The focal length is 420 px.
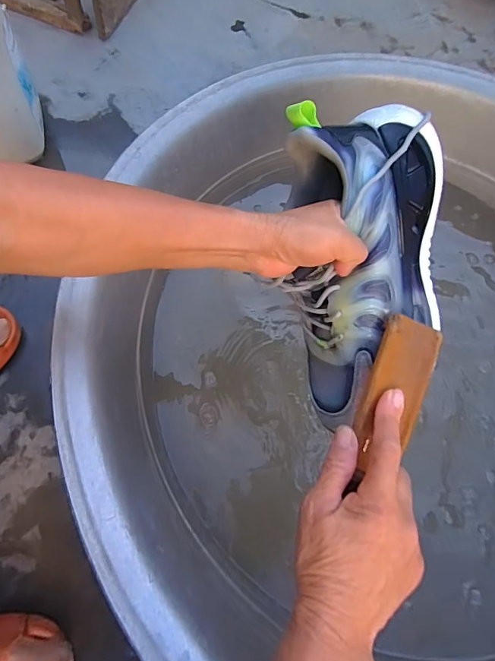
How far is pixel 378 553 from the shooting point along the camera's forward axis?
298 millimetres

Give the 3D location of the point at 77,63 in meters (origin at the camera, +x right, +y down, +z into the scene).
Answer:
(-0.343, -0.543, 0.749)

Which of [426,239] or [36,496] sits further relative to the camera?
[36,496]

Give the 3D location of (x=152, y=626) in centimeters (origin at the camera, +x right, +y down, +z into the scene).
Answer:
(-6.4, 18.7, 32.4)

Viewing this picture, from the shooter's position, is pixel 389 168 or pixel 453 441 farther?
pixel 453 441

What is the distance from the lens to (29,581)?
51.2 centimetres

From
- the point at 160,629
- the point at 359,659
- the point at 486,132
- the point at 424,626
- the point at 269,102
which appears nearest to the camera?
the point at 359,659

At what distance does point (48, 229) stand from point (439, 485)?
47.9cm

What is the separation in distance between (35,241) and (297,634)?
28.4 cm

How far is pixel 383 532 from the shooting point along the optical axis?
29.7 centimetres

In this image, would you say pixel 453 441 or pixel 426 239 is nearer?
pixel 426 239

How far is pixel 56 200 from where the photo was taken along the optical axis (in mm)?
258

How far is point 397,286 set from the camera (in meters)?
0.343

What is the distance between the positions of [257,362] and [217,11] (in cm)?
84.5

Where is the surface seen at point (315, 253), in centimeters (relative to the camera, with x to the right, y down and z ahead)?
(5.0, -6.1, 31.1)

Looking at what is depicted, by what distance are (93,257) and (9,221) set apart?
5.8 centimetres

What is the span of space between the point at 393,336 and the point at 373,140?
0.157 m

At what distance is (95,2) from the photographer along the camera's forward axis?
0.686 m

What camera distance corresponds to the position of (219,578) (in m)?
0.436

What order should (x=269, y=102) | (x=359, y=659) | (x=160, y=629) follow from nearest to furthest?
1. (x=359, y=659)
2. (x=160, y=629)
3. (x=269, y=102)

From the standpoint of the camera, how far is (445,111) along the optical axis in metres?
0.585

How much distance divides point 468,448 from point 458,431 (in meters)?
0.019

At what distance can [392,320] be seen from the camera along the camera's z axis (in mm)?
340
